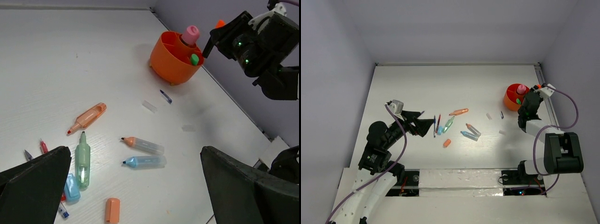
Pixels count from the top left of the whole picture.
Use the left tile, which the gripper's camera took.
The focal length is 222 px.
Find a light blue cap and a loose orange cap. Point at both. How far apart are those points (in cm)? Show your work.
Light blue cap: pixel (72, 187), depth: about 36.7 cm
Loose orange cap: pixel (111, 210), depth: about 37.5 cm
Difference across the image: about 7.5 cm
Depth difference = 37.5 - 36.7 = 0.8 cm
Distance = sqrt(difference across the image^2 + depth difference^2) = sqrt(7.5^2 + 0.8^2) = 7.5 cm
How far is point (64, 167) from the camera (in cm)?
14.0
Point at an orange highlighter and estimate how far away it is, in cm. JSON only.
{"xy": [86, 117], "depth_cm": 46.0}
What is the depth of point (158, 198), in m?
0.443
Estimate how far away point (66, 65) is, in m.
0.531
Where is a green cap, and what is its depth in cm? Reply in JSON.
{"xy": [195, 58], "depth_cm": 59.7}
